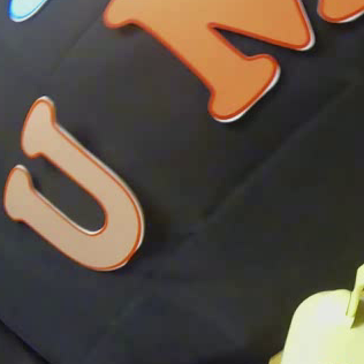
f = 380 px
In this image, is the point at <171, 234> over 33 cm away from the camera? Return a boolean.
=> true
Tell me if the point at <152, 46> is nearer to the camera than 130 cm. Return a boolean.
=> true
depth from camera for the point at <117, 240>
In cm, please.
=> approx. 71.7 cm
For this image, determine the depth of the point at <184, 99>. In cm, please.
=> approx. 59.2 cm
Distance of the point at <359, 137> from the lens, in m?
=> approx. 0.541 m
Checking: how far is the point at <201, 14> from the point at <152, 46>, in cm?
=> approx. 9.5 cm
